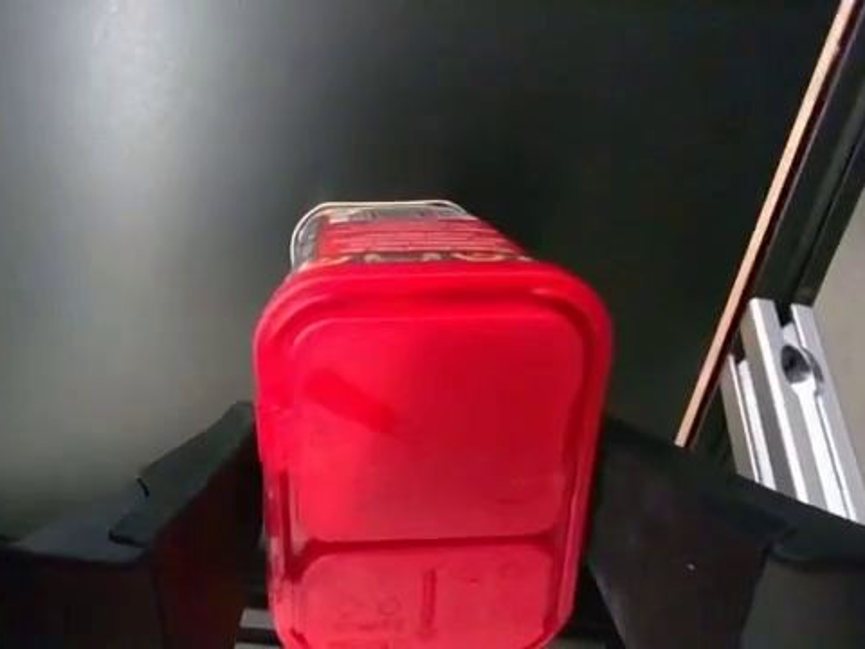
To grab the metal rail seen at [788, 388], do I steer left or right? For the metal rail seen at [788, 388], it's right.
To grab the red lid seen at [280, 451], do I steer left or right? For the red lid seen at [280, 451], it's left.
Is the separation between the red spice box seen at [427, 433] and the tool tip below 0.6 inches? no
